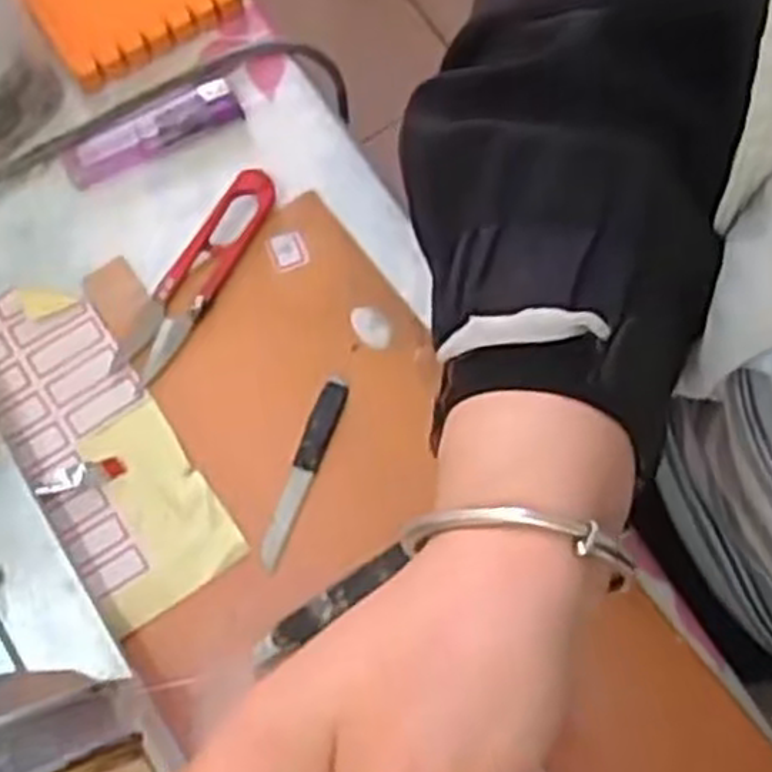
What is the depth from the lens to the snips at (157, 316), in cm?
41.0
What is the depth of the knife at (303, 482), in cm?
39.7
